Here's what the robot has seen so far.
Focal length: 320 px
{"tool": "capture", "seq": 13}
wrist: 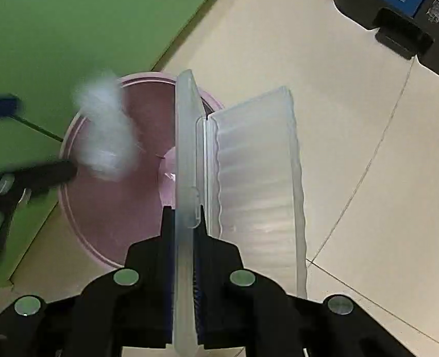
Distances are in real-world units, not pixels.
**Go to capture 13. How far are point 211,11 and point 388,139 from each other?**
18.7 inches.

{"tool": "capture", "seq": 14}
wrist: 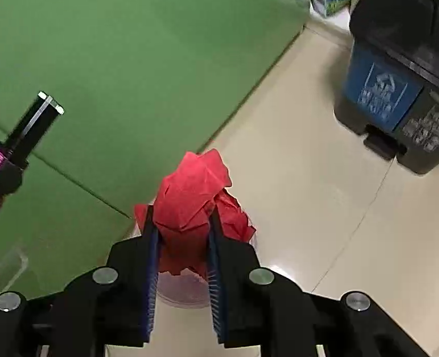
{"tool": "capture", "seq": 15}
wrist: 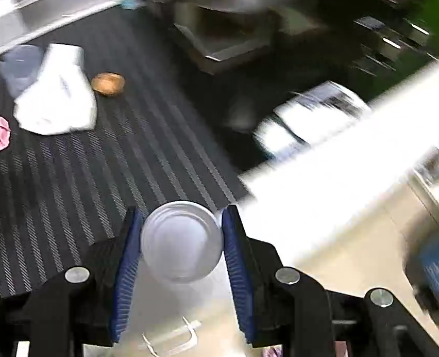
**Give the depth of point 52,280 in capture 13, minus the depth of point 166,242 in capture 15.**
18.7 inches.

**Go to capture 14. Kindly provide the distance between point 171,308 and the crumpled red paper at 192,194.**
28.6 inches.

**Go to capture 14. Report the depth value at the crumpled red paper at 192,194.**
4.6 inches.

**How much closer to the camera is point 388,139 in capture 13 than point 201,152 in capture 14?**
12.5 inches.

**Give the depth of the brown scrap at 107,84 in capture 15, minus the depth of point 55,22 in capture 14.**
4.1 inches.

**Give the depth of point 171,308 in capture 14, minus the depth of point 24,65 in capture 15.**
16.1 inches.

